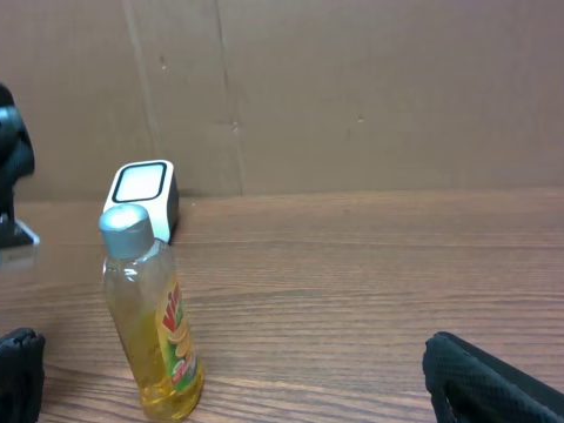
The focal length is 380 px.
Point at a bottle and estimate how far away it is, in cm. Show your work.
Location: (141, 281)
Endpoints: (114, 320), (183, 303)
Size in pixels = √((183 - 114)² + (320 - 303)²) = 71 px
True size ≈ 4.6 cm
Depth = focal length × true size / size in pixels = 380 × 4.6 / 71 = 24.6 cm
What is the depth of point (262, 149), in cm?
61.7
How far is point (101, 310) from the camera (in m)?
0.415
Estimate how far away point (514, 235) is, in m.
0.445
